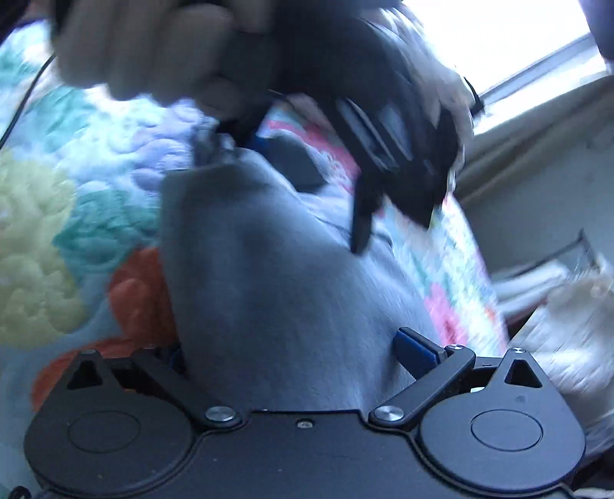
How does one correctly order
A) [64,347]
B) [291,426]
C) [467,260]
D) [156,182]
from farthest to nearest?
[467,260] > [156,182] > [64,347] > [291,426]

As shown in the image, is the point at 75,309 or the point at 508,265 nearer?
the point at 75,309

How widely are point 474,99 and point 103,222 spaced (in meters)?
0.560

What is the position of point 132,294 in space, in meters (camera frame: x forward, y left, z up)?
(0.127, 0.088, -0.014)

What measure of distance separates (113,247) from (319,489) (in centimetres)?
15.1

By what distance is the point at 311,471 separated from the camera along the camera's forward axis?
0.043 metres

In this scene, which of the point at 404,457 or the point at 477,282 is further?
the point at 477,282

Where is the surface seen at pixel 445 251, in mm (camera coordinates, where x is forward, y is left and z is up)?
(543, -295, 33)

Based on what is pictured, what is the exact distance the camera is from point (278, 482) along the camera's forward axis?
0.040 meters

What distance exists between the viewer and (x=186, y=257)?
4.91 inches

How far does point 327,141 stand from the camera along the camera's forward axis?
36.8 cm

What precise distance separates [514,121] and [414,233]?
3.295 feet

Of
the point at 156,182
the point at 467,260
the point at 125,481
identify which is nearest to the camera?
the point at 125,481

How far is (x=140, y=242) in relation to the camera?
0.144 m

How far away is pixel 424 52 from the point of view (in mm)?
356

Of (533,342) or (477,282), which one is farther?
(533,342)

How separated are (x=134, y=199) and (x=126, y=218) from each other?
0.015 meters

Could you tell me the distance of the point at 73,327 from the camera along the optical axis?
0.340 feet

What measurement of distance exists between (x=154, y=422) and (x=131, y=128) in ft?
0.673

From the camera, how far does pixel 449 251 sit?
1.882 ft

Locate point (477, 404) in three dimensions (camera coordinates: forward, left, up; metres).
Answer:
(0.056, -0.043, -0.034)

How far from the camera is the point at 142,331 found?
124 mm

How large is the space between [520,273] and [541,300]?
209 millimetres
